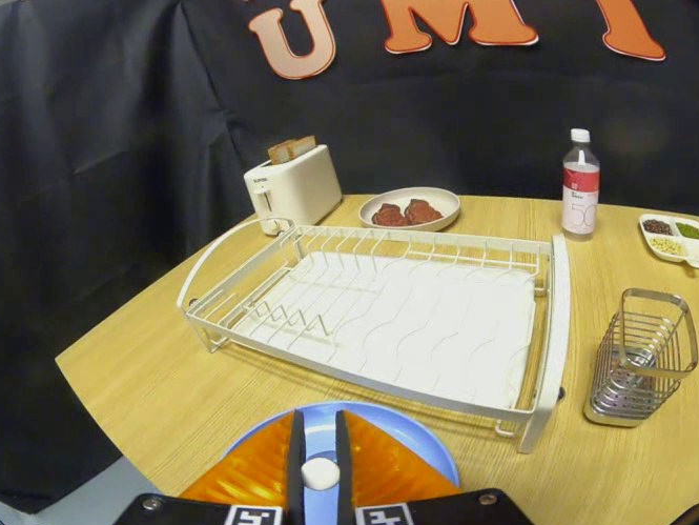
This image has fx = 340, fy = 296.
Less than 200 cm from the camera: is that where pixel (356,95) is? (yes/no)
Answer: Yes.
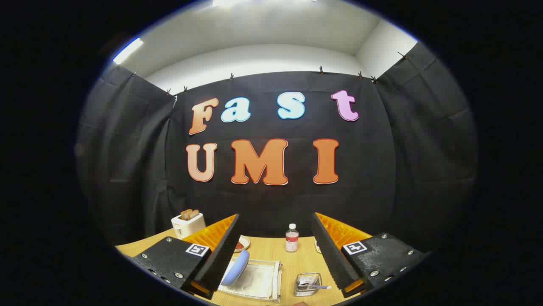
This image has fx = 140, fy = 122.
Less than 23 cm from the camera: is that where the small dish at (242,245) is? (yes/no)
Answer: No.
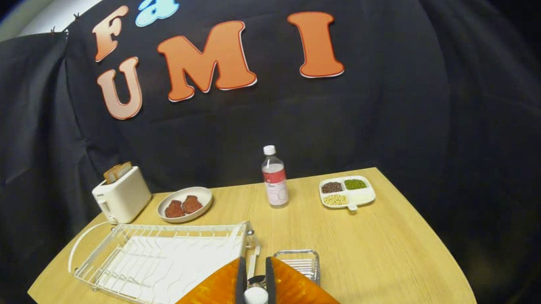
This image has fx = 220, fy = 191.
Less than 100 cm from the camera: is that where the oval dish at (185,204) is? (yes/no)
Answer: Yes.
